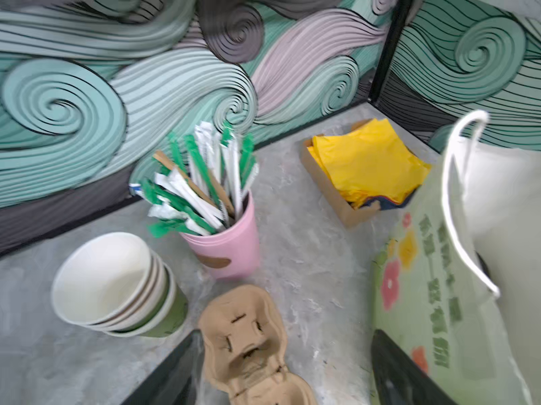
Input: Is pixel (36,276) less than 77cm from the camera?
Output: yes
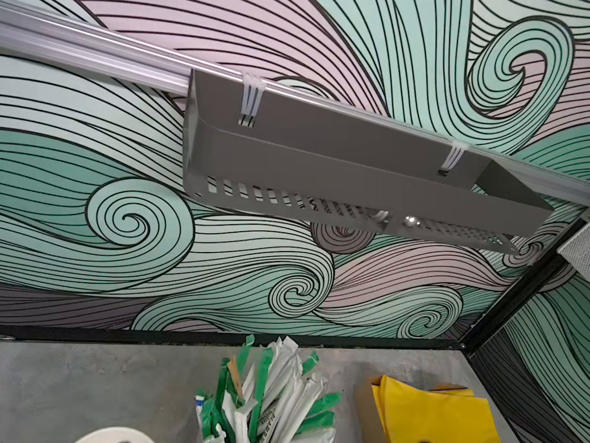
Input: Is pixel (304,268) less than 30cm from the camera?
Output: no
